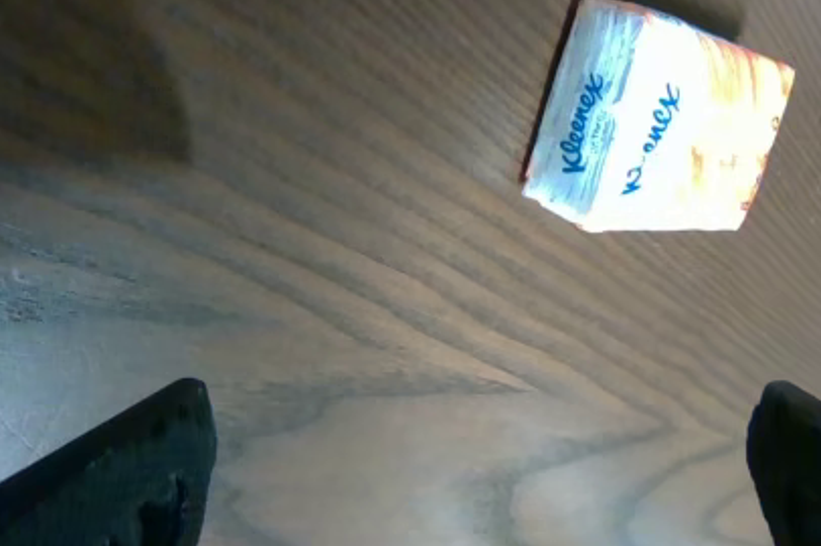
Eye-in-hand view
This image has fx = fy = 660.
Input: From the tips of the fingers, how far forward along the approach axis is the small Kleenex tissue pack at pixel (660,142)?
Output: 76 millimeters
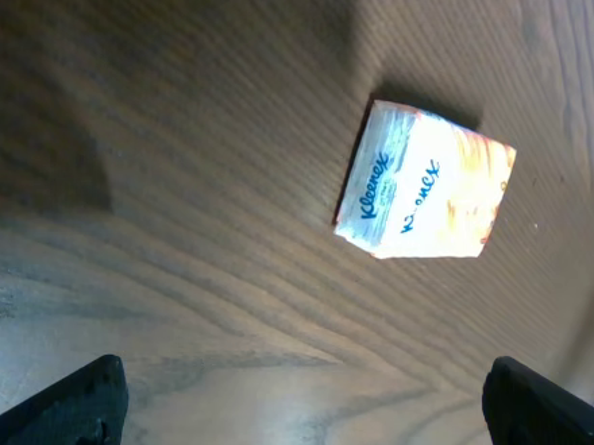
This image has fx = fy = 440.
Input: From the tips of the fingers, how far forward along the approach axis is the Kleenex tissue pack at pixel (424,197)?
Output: 75 millimeters
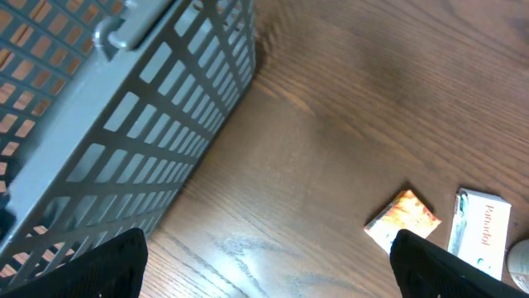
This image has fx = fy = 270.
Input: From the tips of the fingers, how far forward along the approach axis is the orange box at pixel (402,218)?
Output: 184 millimeters
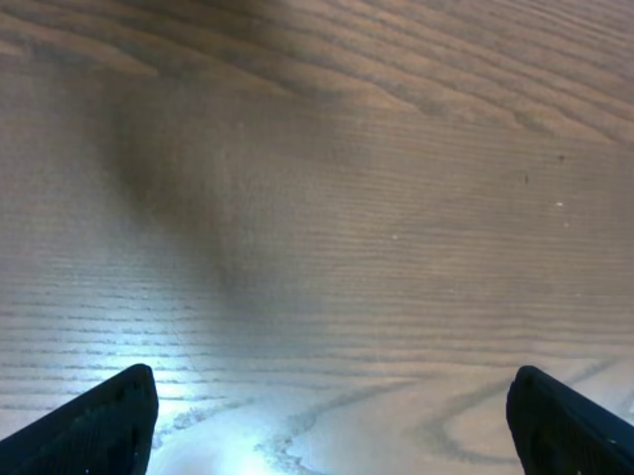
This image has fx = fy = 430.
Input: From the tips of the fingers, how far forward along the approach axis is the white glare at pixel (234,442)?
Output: 104 millimeters
